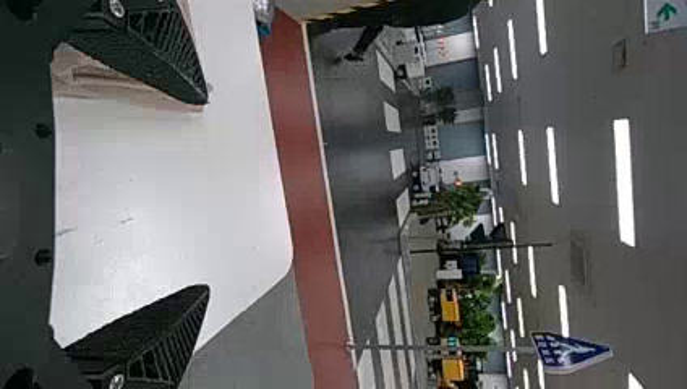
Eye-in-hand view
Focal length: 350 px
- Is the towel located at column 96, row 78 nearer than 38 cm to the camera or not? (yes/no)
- yes
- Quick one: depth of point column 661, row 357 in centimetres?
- roughly 321 cm
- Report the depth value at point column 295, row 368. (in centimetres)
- roughly 227 cm
